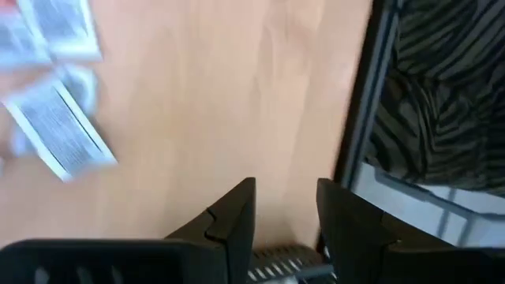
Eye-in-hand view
Query: How long is the white packet @ (67,142) in actual size?
A. 61 mm B. 30 mm
Result: A
Query: Can I get the width of the white packet @ (67,142)?
A. 62 mm B. 37 mm
Result: B
Query: depth of the white packet @ (67,142)
A. 100 mm B. 59 mm C. 170 mm
Result: C
